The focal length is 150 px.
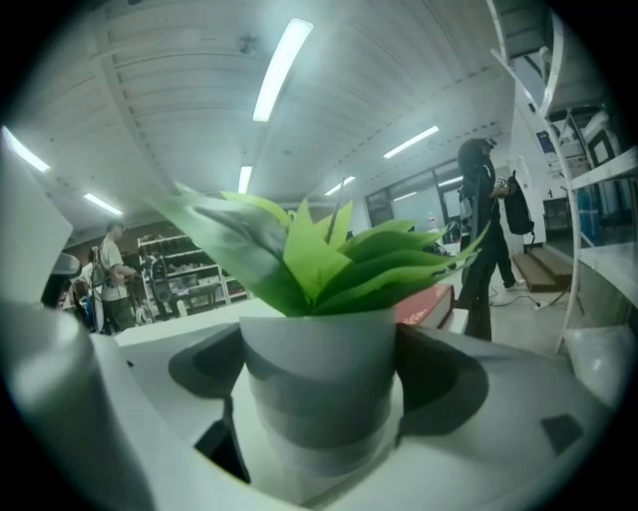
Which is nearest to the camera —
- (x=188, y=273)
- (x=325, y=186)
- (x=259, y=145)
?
(x=259, y=145)

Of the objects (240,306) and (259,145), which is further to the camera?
(259,145)

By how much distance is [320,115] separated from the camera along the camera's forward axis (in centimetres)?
175.6

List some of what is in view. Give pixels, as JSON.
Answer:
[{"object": "potted plant", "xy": [314, 400]}]

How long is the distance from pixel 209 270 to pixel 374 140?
4.584 m

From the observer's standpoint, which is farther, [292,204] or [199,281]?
[292,204]

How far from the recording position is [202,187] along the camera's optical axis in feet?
9.157

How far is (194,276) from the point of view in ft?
9.496

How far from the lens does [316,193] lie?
4.492 m

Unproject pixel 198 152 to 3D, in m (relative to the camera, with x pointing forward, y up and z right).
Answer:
(1.797, 1.654, -1.949)

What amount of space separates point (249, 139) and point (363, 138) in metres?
2.046

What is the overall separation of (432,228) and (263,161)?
4.157 metres

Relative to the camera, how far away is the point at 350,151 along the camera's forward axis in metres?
2.812

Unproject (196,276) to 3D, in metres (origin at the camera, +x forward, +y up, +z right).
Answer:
(2.920, -0.548, -2.808)

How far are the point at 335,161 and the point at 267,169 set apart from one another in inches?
60.54

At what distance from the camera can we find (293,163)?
9.629ft

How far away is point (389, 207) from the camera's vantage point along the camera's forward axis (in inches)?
172.04

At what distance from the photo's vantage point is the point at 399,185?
4.045m
